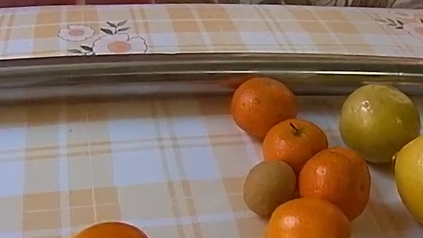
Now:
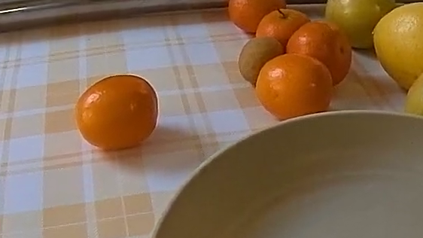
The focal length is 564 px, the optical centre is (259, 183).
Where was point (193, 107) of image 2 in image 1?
out of view
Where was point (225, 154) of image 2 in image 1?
out of view
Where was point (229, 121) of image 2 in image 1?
out of view
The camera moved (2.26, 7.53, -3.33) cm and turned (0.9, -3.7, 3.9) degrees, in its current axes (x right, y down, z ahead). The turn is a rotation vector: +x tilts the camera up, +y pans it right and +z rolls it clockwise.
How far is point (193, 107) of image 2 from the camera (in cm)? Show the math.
Same point in image 1: out of view, so can't triangulate
Depth ≈ 29.7 cm
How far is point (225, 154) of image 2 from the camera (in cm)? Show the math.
Same point in image 1: out of view, so can't triangulate
Depth ≈ 22.6 cm
